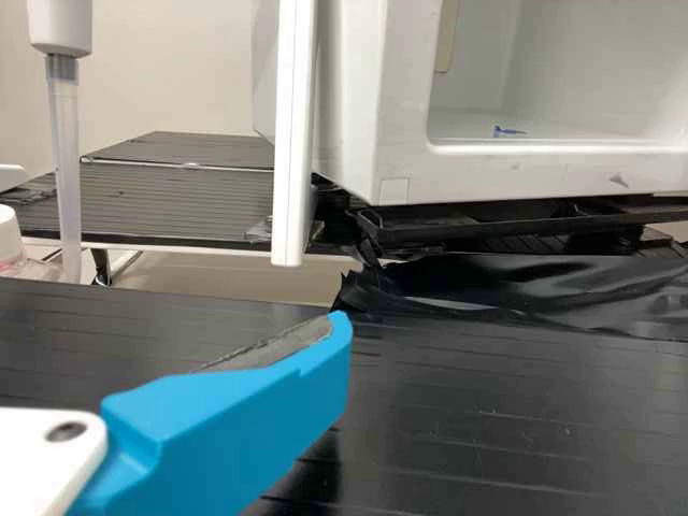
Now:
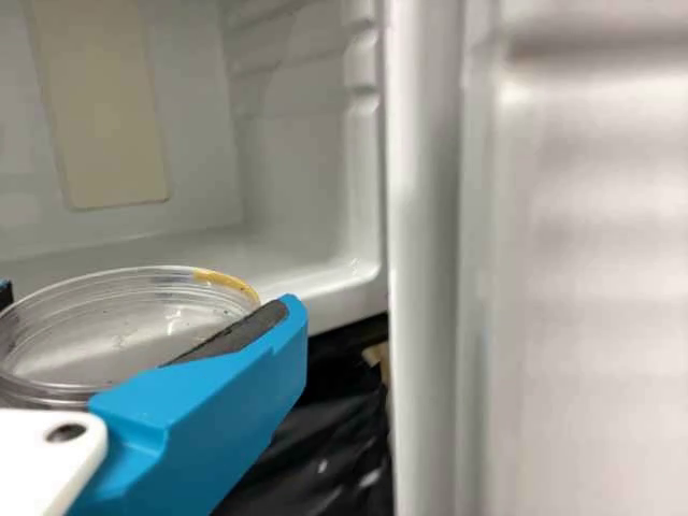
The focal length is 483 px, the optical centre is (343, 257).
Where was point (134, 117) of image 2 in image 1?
out of view
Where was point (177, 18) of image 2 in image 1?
out of view
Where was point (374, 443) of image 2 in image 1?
out of view
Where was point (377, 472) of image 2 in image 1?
out of view
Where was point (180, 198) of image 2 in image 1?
[452, 76]
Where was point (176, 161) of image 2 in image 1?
[459, 39]
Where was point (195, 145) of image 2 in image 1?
[478, 25]
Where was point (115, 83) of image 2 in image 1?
out of view
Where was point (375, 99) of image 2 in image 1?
out of view
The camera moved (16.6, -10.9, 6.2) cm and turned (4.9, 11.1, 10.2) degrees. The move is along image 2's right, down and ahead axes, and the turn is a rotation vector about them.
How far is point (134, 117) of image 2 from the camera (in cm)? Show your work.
In image 1: out of view, so can't triangulate
Depth ~ 51.7 cm
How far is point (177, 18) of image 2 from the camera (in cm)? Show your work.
In image 1: out of view, so can't triangulate
Depth ~ 51.8 cm
